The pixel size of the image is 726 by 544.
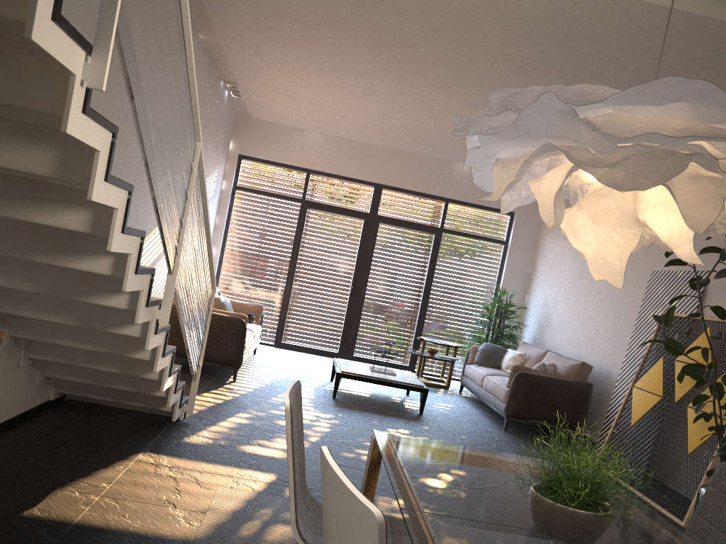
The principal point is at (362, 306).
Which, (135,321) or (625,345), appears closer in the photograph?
(135,321)

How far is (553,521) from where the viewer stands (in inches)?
69.5

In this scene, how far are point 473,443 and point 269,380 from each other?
248 cm

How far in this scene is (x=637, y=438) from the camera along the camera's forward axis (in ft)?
18.5

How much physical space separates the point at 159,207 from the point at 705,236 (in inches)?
198

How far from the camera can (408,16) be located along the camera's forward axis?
4897 mm

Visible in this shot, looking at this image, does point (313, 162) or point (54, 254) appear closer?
point (54, 254)

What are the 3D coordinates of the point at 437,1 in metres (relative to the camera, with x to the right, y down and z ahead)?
(0.54, -2.21, 4.55)

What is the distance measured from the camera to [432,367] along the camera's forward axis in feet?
34.2

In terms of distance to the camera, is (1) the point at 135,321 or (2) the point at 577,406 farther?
(2) the point at 577,406

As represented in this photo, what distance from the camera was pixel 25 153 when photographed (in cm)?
218

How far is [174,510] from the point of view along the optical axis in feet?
10.5

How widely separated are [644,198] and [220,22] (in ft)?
17.1

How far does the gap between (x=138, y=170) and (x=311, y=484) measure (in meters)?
3.24

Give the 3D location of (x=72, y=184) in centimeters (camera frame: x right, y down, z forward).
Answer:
(-107, -45, 231)

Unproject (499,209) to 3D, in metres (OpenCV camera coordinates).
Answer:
(2.24, -1.59, 10.28)

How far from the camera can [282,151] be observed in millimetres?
9873

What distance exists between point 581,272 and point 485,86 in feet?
10.8

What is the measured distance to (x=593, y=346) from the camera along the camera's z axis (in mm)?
7586

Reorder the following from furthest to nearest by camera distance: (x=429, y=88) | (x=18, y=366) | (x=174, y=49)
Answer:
(x=429, y=88) → (x=18, y=366) → (x=174, y=49)

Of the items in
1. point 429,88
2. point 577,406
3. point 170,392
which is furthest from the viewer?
point 577,406

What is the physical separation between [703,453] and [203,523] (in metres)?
4.20

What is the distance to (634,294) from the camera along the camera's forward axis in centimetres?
686
